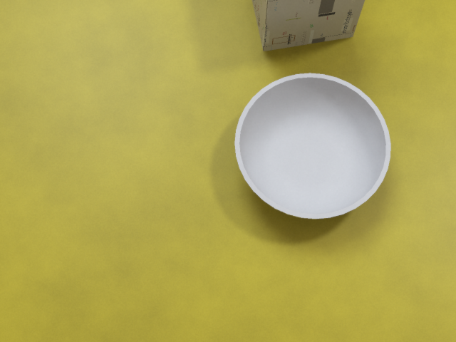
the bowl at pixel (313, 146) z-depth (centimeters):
47.1
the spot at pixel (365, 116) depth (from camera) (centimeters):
46.1
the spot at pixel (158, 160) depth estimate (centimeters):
47.2
